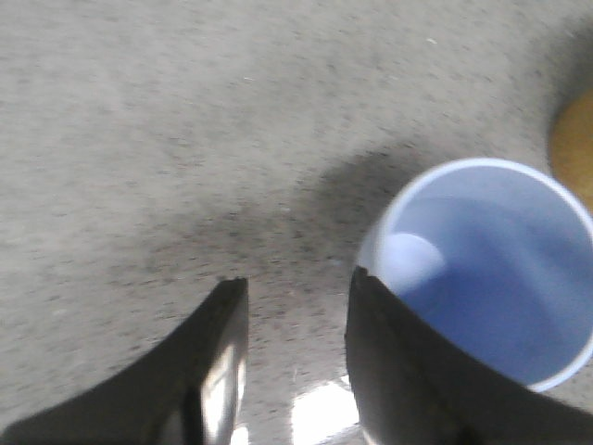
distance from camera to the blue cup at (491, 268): 21.2 centimetres
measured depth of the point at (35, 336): 23.8 centimetres
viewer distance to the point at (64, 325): 23.9 centimetres
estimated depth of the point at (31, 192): 25.0 centimetres
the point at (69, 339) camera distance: 23.8 centimetres
